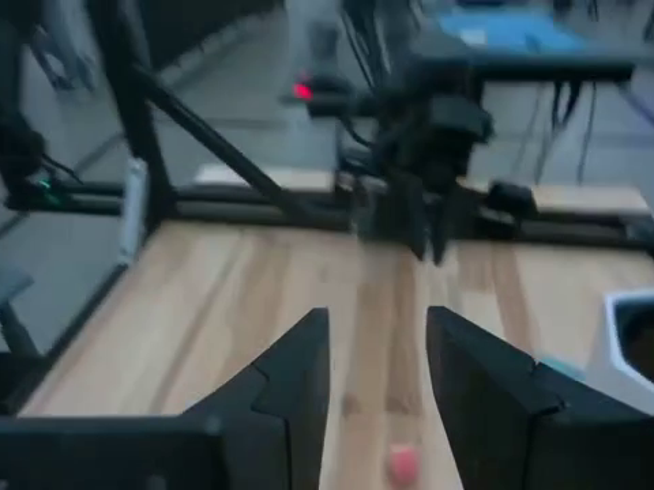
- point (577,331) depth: 50.5 cm
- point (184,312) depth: 54.9 cm
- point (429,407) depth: 43.5 cm
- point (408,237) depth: 38.4 cm
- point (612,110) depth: 321.5 cm
